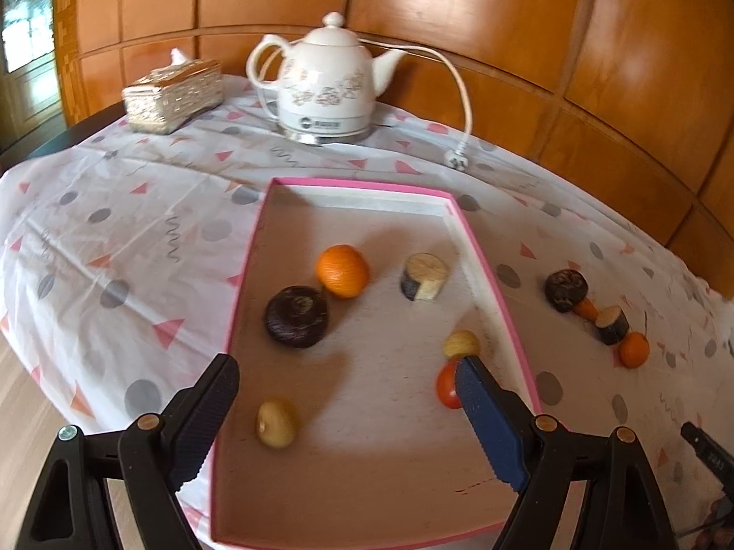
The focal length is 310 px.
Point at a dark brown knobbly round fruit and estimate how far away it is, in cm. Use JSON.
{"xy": [296, 315], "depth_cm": 19.2}
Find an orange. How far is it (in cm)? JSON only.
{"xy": [344, 276], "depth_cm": 20.9}
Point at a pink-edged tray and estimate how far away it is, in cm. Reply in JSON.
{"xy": [380, 471], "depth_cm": 15.0}
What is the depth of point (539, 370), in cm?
20.8
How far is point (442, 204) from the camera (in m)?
0.311
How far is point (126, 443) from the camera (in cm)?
5.5
